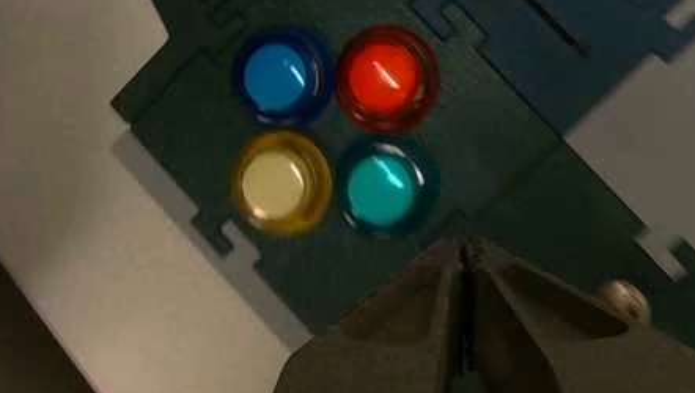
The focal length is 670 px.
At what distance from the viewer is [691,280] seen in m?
0.192

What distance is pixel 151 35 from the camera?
0.306 metres

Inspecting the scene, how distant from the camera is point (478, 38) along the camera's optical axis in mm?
199

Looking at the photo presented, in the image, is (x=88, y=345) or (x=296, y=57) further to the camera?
(x=88, y=345)

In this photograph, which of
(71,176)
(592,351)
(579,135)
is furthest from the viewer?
(71,176)

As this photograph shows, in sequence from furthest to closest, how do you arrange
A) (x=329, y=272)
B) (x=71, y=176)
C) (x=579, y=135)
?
(x=71, y=176)
(x=329, y=272)
(x=579, y=135)

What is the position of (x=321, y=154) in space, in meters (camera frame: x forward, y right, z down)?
(0.215, -0.008, -0.014)

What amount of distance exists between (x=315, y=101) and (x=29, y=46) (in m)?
0.184

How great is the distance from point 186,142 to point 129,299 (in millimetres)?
130

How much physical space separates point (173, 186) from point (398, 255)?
3.08 inches

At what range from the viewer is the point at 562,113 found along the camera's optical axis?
7.70 inches

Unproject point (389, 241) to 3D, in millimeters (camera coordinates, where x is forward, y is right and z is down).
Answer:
(213, 14, 14)

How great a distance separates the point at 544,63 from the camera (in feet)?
0.640

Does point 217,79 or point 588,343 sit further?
point 217,79

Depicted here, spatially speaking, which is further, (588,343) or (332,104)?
(332,104)

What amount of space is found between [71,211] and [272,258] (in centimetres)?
15.0

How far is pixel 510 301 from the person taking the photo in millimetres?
101

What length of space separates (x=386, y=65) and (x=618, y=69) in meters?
0.070

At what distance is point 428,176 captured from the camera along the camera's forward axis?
0.204 m

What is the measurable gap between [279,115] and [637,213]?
11.3 cm

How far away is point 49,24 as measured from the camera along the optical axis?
0.321 meters

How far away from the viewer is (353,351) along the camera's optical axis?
0.088 m

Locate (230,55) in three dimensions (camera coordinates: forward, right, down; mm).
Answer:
(219, -37, -46)
